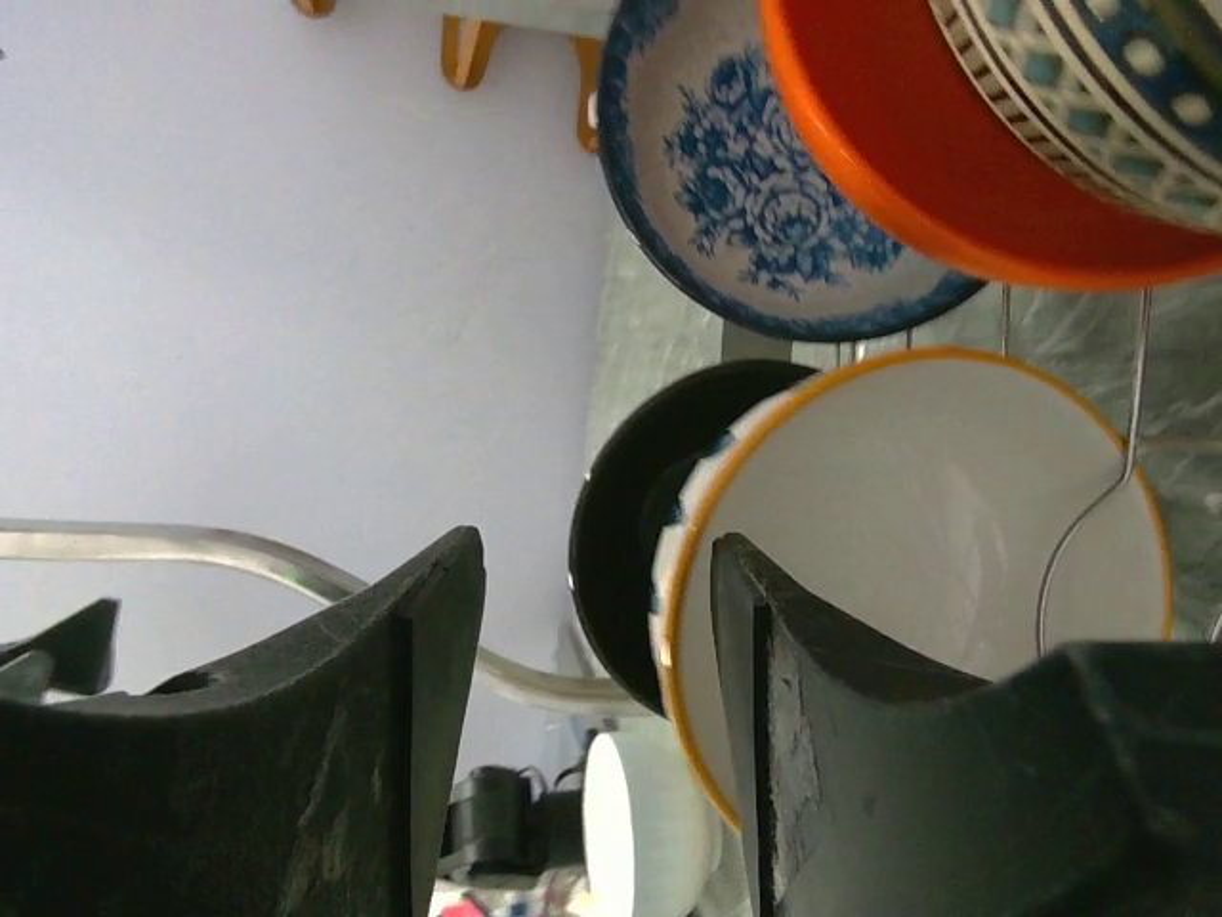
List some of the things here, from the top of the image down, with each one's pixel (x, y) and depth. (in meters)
1. orange bowl: [875, 90], 0.120 m
2. patterned bowl: [1104, 92], 0.082 m
3. blue floral plate: [701, 157], 0.232 m
4. metal dish rack: [636, 306], 0.663 m
5. black bowl: [634, 482], 0.221 m
6. white bowl: [927, 497], 0.164 m

